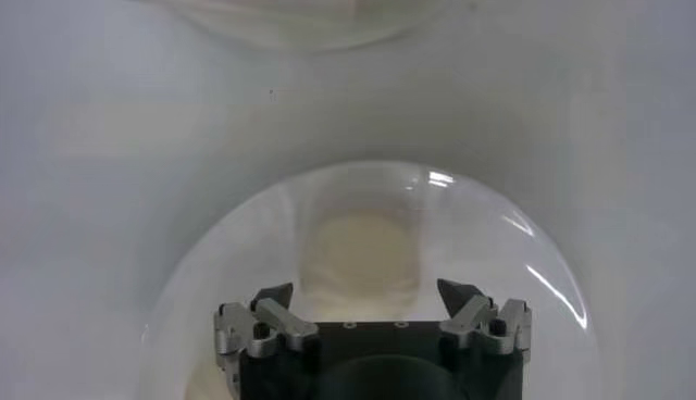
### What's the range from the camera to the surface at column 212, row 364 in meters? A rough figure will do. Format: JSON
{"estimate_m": 0.23}

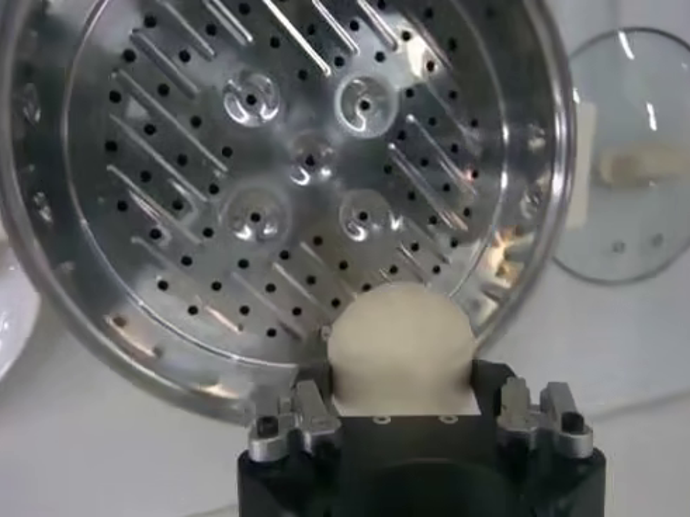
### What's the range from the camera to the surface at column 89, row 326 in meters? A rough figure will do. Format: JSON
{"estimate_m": 0.24}

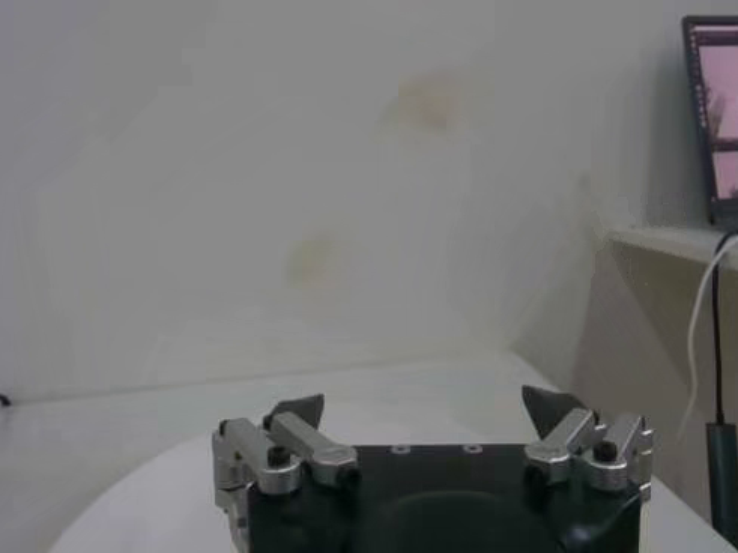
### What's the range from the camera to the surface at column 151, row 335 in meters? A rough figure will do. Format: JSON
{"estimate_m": 0.60}

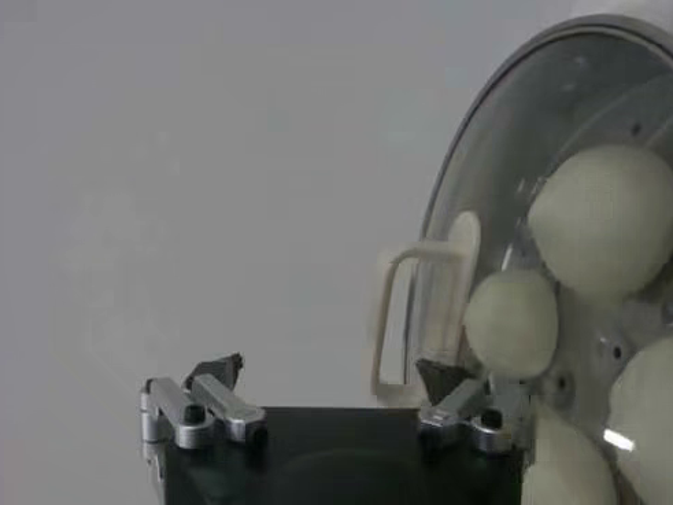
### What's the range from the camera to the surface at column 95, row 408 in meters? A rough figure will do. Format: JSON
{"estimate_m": 0.54}

